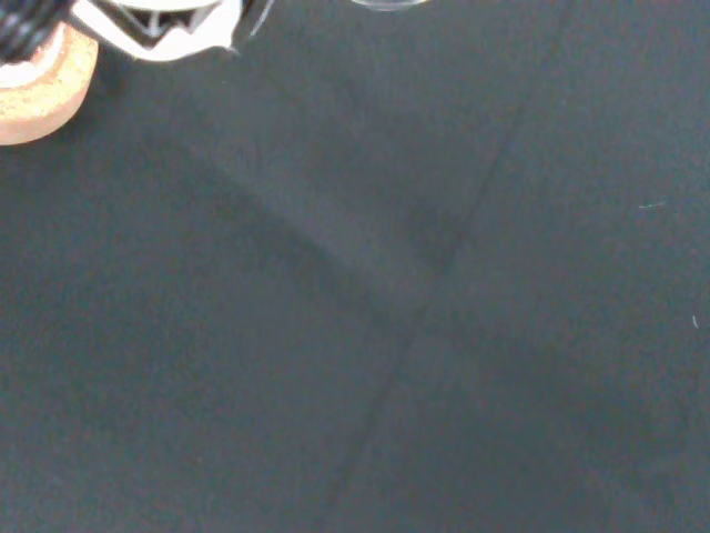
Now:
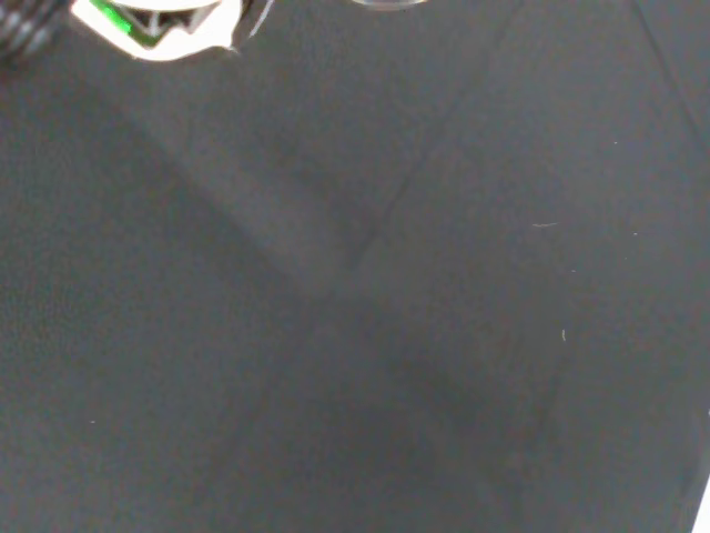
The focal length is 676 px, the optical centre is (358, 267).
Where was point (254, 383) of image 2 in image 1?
[357, 407]
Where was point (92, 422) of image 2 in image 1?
[199, 461]
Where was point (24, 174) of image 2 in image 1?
[105, 223]
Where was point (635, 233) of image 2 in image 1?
out of view
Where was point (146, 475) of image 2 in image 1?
[260, 512]
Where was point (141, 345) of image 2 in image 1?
[237, 378]
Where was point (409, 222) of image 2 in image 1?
[498, 222]
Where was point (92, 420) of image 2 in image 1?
[198, 459]
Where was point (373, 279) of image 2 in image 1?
[467, 285]
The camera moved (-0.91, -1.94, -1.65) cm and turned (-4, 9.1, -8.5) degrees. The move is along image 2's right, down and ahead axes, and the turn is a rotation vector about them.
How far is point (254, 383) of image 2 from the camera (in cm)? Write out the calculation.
Match in image 1: (357, 407)
Lens distortion: small
Without the rotation = (357, 407) rotated by (4, -9.1, 8.5) degrees = (232, 351)
Shift in y = 351 - 383 = -32 px
Pixels from centre = 351 - 267 = 84 px
Depth = (focal length * move down - pixels from centre * move ahead) / shift = (676 * (-1.94) - 84 * (-1.65)) / (-32) = (-1311.44 - (-138.6)) / (-32) = -1172.84 / (-32) = 36.7 cm
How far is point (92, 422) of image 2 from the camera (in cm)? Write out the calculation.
Match in image 1: (199, 461)
Lens distortion: small
Without the rotation = (199, 461) rotated by (4, -9.1, 8.5) degrees = (59, 386)
Shift in y = 386 - 422 = -36 px
Pixels from centre = 386 - 267 = 119 px
Depth = (focal length * move down - pixels from centre * move ahead) / shift = (676 * (-1.94) - 119 * (-1.65)) / (-36) = (-1311.44 - (-196.35)) / (-36) = -1115.09 / (-36) = 31.0 cm
